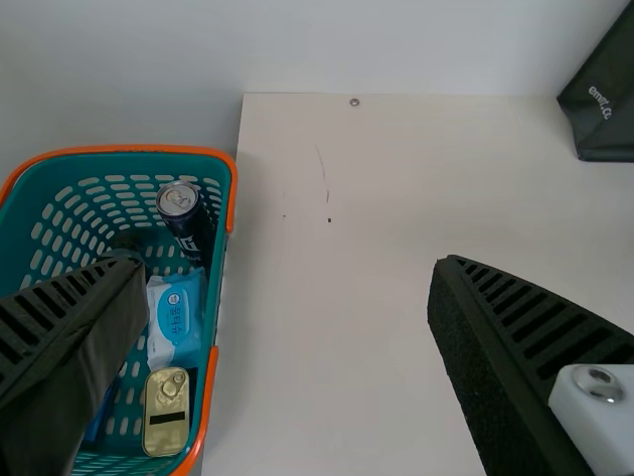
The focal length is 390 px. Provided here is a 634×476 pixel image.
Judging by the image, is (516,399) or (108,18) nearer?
(516,399)

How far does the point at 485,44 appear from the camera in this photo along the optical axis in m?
0.529

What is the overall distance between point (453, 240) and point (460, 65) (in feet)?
0.857

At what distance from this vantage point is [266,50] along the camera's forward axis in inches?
21.02

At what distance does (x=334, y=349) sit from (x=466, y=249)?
0.206m

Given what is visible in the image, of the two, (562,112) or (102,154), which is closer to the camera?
(102,154)

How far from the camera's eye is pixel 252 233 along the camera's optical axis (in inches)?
19.39

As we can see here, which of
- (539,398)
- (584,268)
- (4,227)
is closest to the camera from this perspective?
(539,398)

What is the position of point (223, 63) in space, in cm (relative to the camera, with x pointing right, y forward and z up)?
(-13.3, 55.2, 24.8)

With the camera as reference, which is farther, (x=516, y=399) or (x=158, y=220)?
(x=158, y=220)

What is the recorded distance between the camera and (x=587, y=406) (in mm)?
61

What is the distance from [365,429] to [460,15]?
0.504 meters

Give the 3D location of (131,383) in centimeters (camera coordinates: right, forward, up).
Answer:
(-25.8, 54.2, -20.2)

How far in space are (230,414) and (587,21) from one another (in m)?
0.643

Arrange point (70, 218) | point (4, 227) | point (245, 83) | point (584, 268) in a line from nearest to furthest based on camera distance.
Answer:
point (4, 227) < point (584, 268) < point (70, 218) < point (245, 83)

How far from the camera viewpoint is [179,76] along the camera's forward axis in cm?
57.0

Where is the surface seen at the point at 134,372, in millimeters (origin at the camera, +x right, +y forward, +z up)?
(-257, 549, -189)

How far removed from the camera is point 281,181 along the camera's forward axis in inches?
20.77

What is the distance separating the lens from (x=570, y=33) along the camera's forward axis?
0.517 meters

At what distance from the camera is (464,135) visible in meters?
0.567

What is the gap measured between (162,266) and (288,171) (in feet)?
0.860

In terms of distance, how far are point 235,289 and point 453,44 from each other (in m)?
0.435

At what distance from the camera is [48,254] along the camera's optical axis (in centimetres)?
49.2
